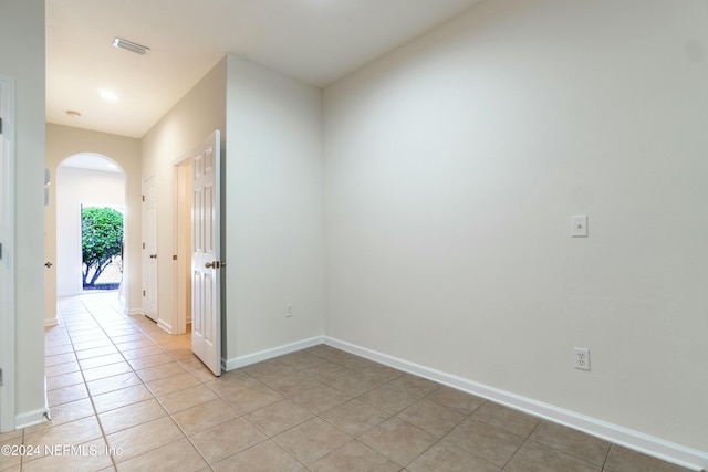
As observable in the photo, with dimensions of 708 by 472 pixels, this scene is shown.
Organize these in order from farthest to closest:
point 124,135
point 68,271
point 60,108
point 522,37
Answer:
1. point 68,271
2. point 124,135
3. point 60,108
4. point 522,37

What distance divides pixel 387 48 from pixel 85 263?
29.8 feet

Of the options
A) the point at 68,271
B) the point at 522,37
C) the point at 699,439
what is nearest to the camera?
the point at 699,439

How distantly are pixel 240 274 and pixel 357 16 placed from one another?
2.42 meters

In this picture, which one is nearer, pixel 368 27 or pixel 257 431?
pixel 257 431

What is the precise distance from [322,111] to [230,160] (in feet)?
4.38

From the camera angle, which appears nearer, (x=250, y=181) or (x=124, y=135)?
(x=250, y=181)

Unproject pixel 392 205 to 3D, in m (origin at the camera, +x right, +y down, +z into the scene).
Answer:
(0.35, -0.29, 3.11)

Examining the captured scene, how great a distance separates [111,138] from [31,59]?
146 inches

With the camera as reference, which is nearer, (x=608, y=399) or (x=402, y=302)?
(x=608, y=399)

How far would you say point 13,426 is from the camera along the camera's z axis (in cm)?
204

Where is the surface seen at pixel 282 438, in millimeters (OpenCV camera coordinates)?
(-420, 1191, 1981)

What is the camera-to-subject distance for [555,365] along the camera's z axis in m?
2.13

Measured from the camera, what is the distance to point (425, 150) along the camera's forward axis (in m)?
2.84

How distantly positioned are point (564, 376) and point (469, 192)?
1357 mm

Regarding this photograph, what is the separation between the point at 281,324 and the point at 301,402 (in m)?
1.15

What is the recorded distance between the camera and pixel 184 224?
430 centimetres

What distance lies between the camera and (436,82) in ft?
9.08

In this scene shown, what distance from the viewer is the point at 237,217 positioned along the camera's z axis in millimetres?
3150

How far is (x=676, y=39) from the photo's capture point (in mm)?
1739

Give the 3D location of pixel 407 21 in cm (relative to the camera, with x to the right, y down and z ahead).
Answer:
(43, -172, 270)

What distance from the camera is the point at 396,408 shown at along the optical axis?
2328 mm

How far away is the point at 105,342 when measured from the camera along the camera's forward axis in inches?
152
